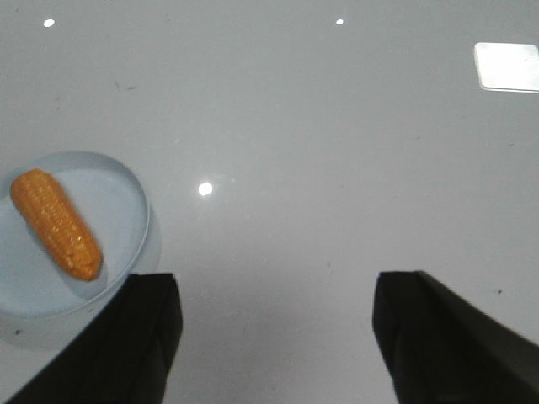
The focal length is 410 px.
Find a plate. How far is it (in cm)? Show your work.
Pixel: (107, 194)
Edges: (75, 151), (75, 310)
Apparent span = 310 - 151 = 159 px
True span ≈ 16.9 cm
Distance from the camera = focal length * true span / apparent span = 410 * 16.9 / 159 = 43.6 cm
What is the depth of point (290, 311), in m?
0.37
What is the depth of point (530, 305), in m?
0.37
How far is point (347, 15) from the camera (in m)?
0.57
